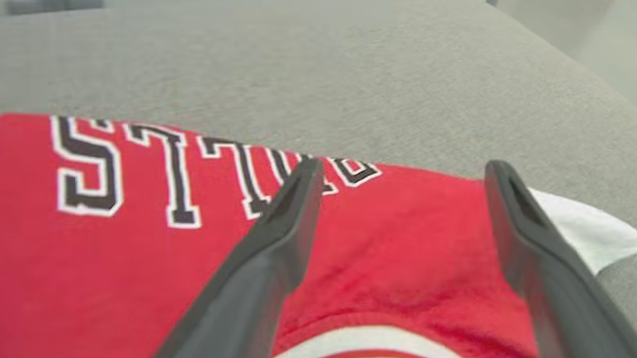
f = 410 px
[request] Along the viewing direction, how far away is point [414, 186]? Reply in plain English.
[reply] Seen from the camera, point [414, 186] lies at a depth of 8.4 inches.
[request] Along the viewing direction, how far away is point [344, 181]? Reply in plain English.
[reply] Seen from the camera, point [344, 181] lies at a depth of 8.5 inches.
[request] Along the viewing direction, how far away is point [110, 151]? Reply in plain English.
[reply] Seen from the camera, point [110, 151] lies at a depth of 7.4 inches.
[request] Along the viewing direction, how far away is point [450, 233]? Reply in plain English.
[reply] Seen from the camera, point [450, 233] lies at a depth of 8.0 inches.
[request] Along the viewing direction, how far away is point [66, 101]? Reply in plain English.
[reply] Seen from the camera, point [66, 101] lies at a depth of 10.1 inches.
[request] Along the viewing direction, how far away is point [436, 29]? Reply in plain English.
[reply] Seen from the camera, point [436, 29] lies at a depth of 17.1 inches.
